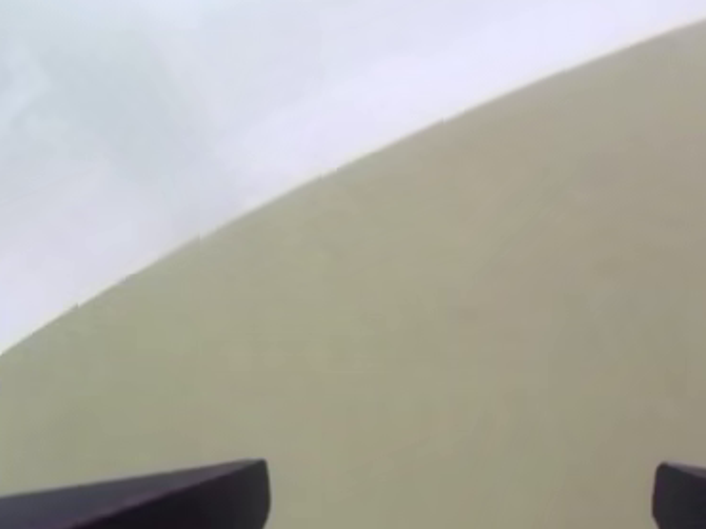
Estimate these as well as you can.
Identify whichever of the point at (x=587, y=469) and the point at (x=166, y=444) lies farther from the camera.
point at (x=166, y=444)
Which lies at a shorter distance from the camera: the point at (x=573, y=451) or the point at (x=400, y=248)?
point at (x=573, y=451)
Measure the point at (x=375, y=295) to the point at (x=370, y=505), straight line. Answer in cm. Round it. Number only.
13
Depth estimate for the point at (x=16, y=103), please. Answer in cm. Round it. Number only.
46
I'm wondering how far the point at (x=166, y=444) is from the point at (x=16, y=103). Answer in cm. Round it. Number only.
29
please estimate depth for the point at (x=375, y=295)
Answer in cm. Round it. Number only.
40
